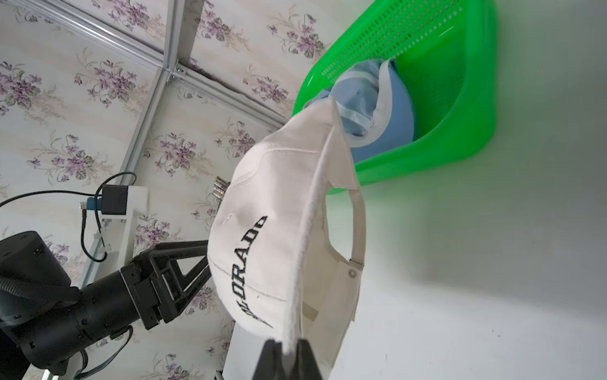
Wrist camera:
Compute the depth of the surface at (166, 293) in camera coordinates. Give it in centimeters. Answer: 26.9 centimeters
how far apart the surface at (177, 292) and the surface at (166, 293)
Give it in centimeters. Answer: 1.3 centimeters
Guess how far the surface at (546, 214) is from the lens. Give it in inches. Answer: 10.0 inches
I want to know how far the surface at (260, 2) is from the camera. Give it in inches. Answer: 21.7 inches
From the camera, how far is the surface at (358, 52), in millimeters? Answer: 494 millimeters
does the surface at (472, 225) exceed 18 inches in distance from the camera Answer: no
